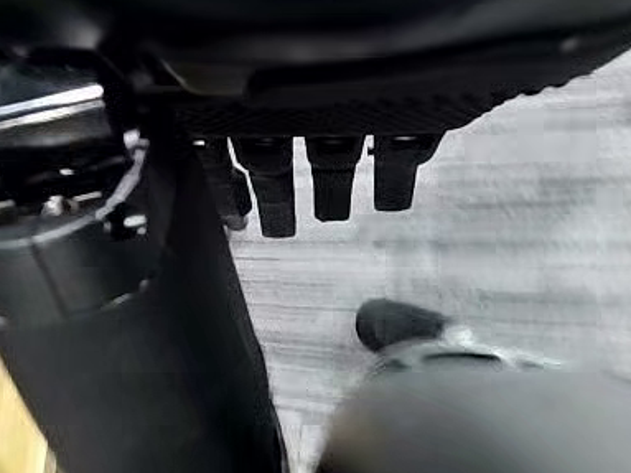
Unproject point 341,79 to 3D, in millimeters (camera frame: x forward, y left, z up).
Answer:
(58, -3, 18)

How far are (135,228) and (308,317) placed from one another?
2.074 ft

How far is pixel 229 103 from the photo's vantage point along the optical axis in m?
0.062

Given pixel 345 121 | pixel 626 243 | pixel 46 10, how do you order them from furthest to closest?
pixel 626 243, pixel 345 121, pixel 46 10

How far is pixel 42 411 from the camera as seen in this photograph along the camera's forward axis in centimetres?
6.1

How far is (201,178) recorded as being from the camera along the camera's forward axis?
67 millimetres

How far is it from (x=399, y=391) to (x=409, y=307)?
0.552m

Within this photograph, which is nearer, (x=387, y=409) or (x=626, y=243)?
(x=387, y=409)

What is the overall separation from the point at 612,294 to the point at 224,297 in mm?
629

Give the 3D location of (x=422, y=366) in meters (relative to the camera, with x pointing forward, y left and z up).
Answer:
(0.113, -0.024, -0.029)

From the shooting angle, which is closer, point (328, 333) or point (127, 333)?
point (127, 333)

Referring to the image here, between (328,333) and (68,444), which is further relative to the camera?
(328,333)

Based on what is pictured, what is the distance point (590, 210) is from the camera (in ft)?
2.017

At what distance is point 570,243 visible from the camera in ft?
2.006

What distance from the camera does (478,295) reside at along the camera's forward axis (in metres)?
0.624

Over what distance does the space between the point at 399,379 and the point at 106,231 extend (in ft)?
0.242

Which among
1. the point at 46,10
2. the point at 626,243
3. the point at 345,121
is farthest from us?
the point at 626,243

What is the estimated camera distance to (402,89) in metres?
0.062

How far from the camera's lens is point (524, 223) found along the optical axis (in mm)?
630

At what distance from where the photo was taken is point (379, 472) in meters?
0.085

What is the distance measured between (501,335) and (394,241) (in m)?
0.173

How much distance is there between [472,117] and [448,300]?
1.908 feet

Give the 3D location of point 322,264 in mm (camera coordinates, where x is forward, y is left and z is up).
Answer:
(689, -8, -39)
